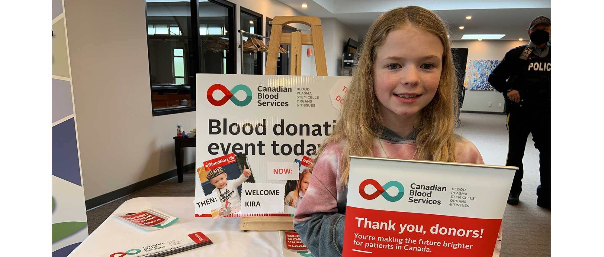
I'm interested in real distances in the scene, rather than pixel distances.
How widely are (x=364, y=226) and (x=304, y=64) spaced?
7712 mm

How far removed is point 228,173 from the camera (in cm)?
132

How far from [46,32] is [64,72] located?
0.60 meters

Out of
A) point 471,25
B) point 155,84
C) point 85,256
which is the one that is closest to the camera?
point 85,256

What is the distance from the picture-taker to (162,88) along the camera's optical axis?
3811 millimetres

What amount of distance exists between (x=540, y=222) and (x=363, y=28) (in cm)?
794

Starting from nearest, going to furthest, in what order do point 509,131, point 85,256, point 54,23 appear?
point 85,256
point 54,23
point 509,131

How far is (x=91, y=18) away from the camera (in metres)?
2.79

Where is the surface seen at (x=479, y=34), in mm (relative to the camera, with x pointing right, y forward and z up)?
(5725, 10516, 3016)

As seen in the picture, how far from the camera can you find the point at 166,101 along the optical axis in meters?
3.91

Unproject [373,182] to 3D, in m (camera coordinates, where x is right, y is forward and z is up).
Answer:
(0.13, 0.58, -0.10)

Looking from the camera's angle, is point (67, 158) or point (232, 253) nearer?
point (232, 253)

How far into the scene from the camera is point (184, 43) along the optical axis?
163 inches

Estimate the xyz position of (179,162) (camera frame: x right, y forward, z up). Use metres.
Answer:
(-1.41, 3.73, -0.39)

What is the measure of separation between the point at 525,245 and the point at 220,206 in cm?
234

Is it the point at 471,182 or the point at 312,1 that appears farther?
the point at 312,1

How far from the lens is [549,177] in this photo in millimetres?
3045

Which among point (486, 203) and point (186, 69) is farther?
point (186, 69)

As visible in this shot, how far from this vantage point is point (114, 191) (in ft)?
10.3

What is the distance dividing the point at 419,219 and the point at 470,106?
502 inches

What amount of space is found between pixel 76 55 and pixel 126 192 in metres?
1.39

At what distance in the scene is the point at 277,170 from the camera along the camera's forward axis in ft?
4.37

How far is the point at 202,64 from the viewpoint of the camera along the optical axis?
447 cm
